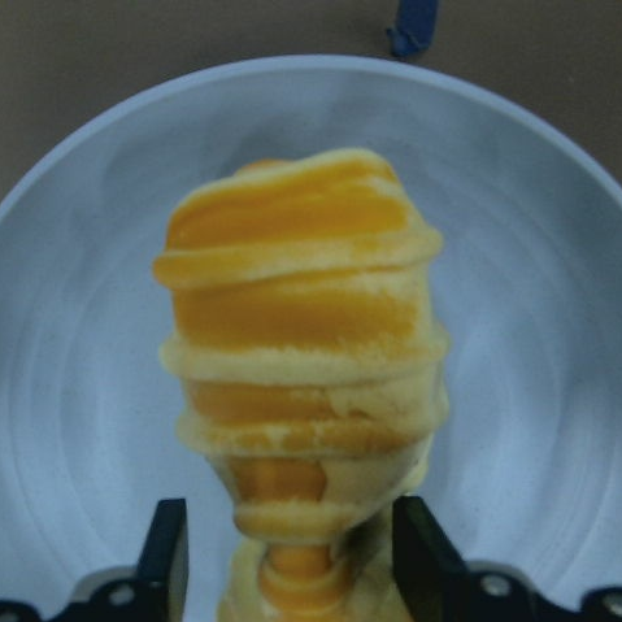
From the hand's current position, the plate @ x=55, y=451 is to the left.
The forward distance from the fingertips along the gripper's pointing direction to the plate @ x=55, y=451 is 0.8 in.
